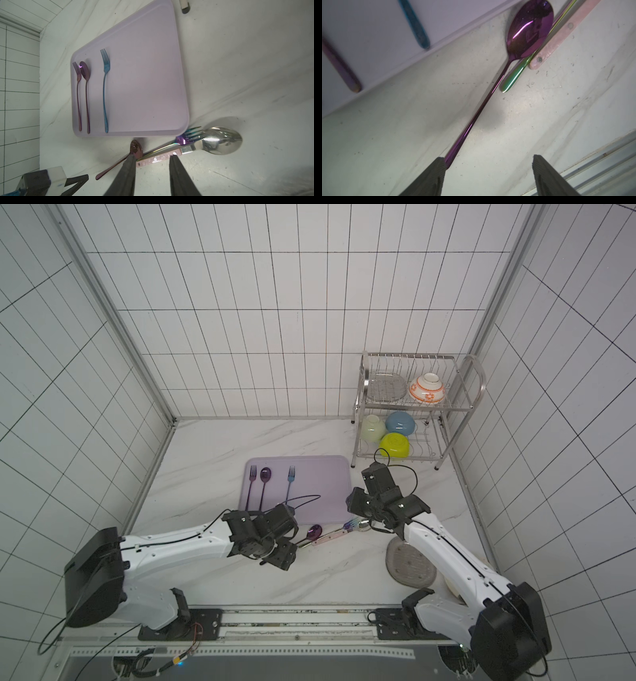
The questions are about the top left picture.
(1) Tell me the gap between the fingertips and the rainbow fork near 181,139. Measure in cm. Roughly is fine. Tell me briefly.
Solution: From the end effector fingertips to the rainbow fork near 181,139 it is 13 centimetres.
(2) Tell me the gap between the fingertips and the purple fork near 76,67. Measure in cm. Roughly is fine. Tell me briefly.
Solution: From the end effector fingertips to the purple fork near 76,67 it is 43 centimetres.
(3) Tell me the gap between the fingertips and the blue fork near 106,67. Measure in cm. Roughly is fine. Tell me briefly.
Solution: From the end effector fingertips to the blue fork near 106,67 it is 29 centimetres.
